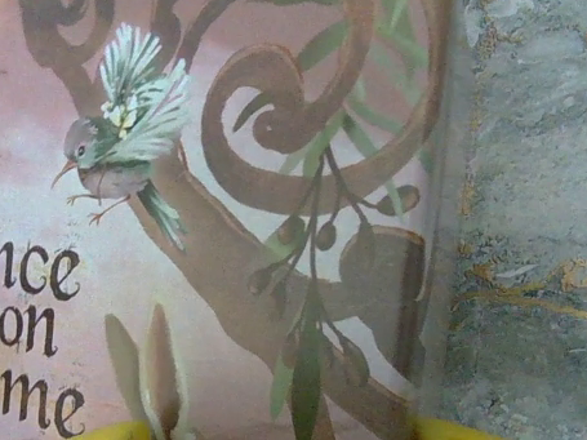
The surface at 557,105 sits 147mm from the camera.
The surface at 179,336 sits 90mm from the camera.
The surface at 50,289 sits 102mm from the camera.
The surface at 453,257 sits 153mm from the camera.
The surface at 179,127 sits 93mm from the camera.
